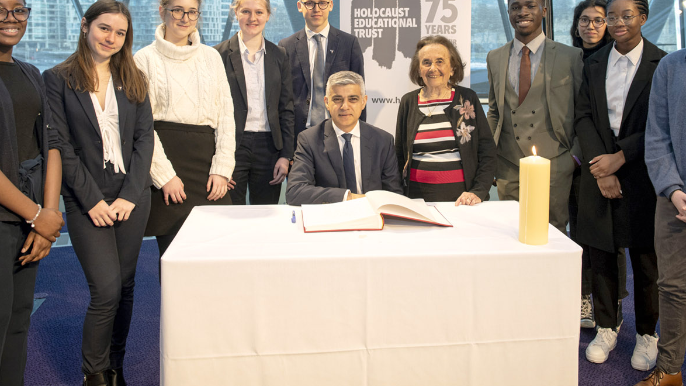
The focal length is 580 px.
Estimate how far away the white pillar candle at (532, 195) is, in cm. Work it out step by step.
Edge pixels: (534, 146), (532, 244)
Actual span ~ 25.1 cm
Apparent span = sqrt((534 - 532)**2 + (244 - 146)**2) = 98 px
Distance from the camera = focal length * actual span / apparent span = 580 * 25.1 / 98 = 148.6 cm
